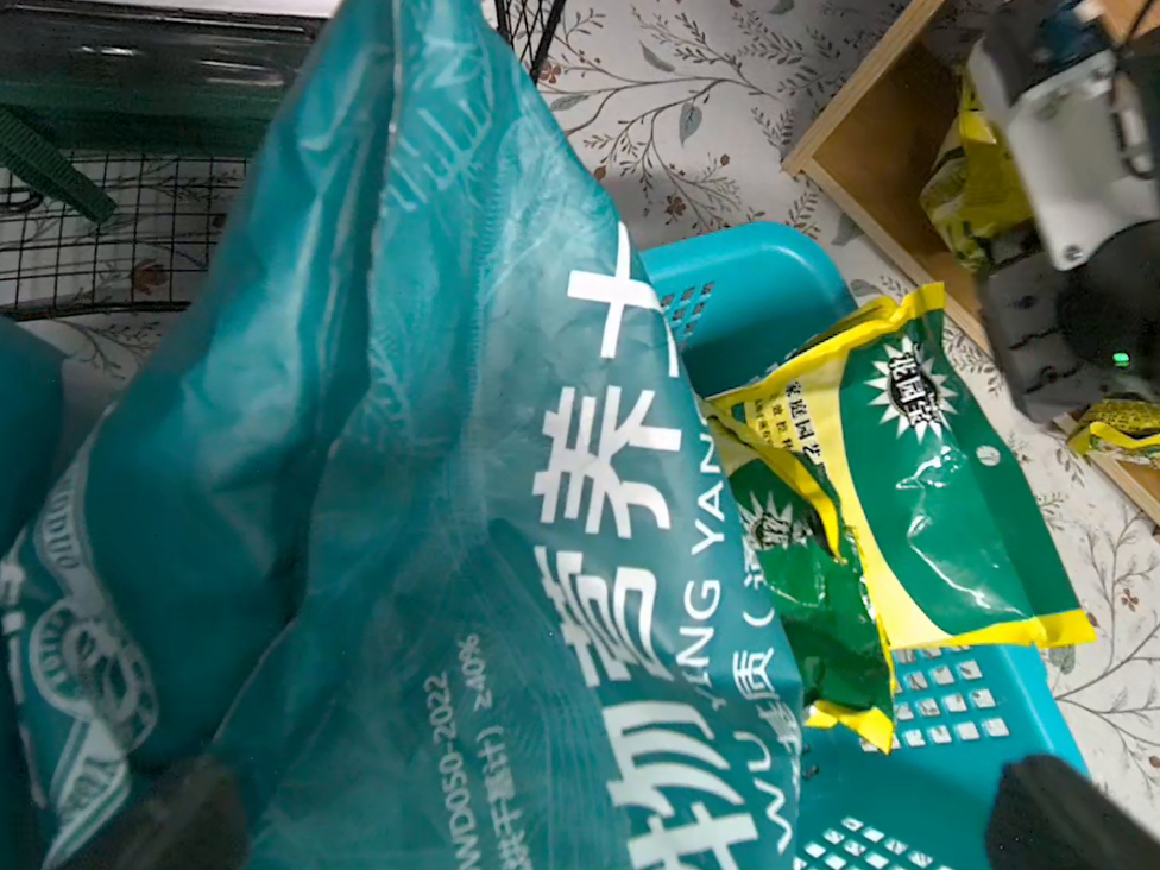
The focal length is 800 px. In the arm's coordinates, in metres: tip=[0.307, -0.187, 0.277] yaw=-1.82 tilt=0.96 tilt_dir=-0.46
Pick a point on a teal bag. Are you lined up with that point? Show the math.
Teal bag: at (548, 774)
Going straight down, the gripper lands at: (538, 789)
Error right in the image ≈ 0.001 m
Error up in the image ≈ 0.002 m
Image right, in the arm's axes = (cos(yaw), sin(yaw)) = (cos(-1.82), sin(-1.82)) = (-0.247, -0.969)
Image up, in the arm's axes = (-sin(yaw), cos(yaw)) = (0.969, -0.247)
Move = error right × image right + error up × image up = 0.001 × (-0.247, -0.969) + 0.002 × (0.969, -0.247) = (0.002, -0.001) m
Goal = tip + move = (0.307, -0.187) + (0.002, -0.001) = (0.309, -0.188) m
Distance to move = √(0.002² + (-0.001)²) = 0.002 m
Lined up (within 0.02 m)? 0.002 < 0.02, so yes
